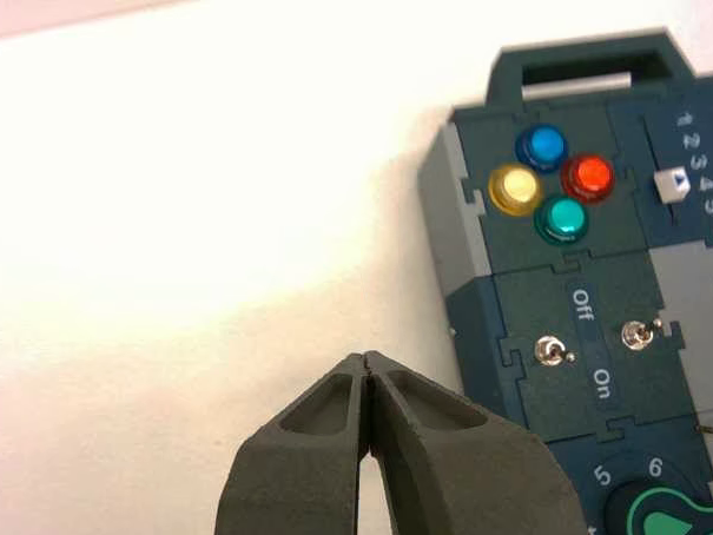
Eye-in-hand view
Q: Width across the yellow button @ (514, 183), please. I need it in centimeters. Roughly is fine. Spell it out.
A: Three centimetres
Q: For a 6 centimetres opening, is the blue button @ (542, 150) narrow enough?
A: Yep
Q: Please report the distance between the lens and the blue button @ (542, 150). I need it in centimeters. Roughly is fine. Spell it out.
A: Thirty centimetres
